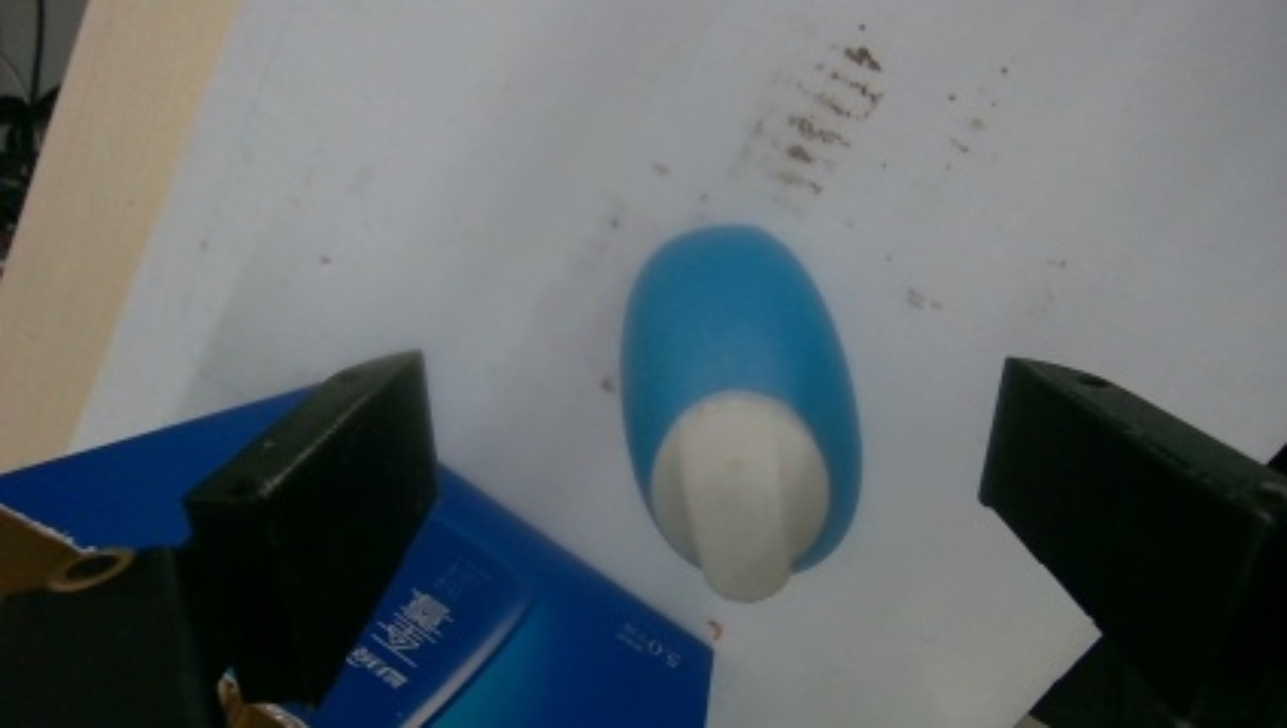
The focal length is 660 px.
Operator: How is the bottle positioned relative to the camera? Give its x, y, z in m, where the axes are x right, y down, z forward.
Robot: (0.018, 0.008, 0.125)
